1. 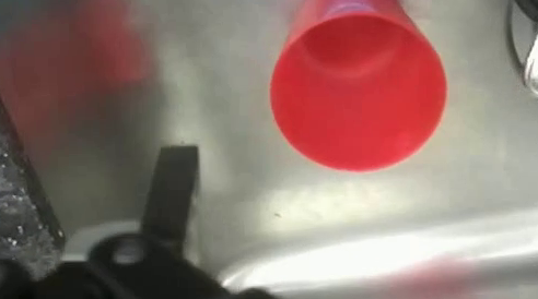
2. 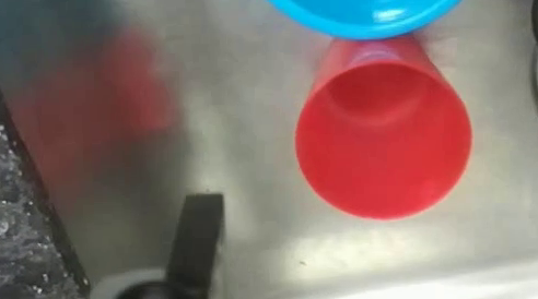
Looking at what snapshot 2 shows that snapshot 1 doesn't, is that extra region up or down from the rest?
up
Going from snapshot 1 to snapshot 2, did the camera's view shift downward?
no
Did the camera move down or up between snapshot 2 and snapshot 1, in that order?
down
